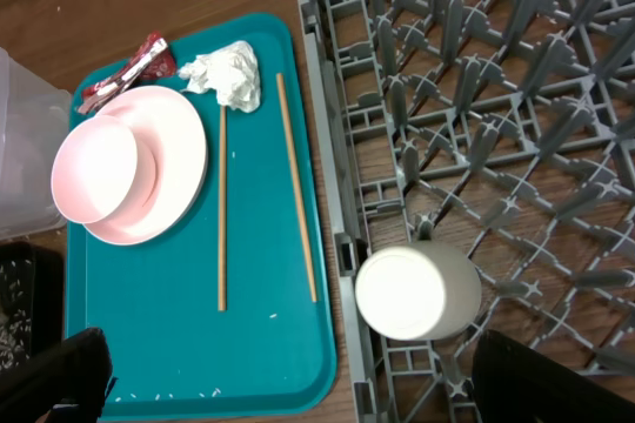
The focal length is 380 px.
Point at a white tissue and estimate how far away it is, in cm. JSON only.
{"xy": [224, 71], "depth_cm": 39.3}
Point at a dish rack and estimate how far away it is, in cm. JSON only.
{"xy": [493, 100], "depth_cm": 32.3}
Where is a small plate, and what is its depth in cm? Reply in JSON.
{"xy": [153, 107], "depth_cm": 43.7}
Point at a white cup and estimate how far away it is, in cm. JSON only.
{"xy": [416, 281], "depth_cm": 22.8}
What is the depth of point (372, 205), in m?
0.339
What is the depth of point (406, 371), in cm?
30.4
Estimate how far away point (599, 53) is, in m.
0.309
